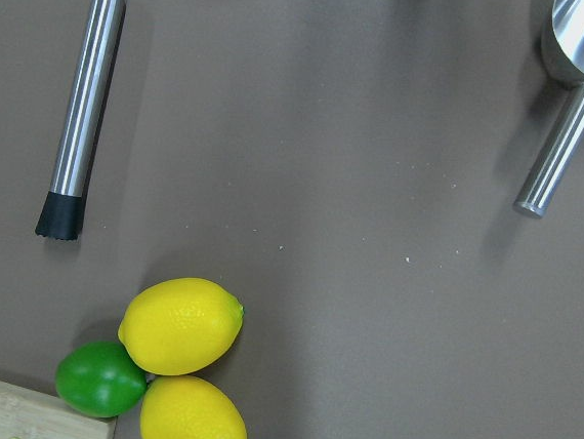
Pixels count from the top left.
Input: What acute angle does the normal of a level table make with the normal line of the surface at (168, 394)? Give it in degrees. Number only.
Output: 50
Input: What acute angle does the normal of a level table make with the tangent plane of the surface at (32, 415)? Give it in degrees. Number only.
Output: 88
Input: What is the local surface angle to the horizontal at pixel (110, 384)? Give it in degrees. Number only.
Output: 17
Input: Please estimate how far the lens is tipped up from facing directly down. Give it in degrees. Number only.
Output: 4
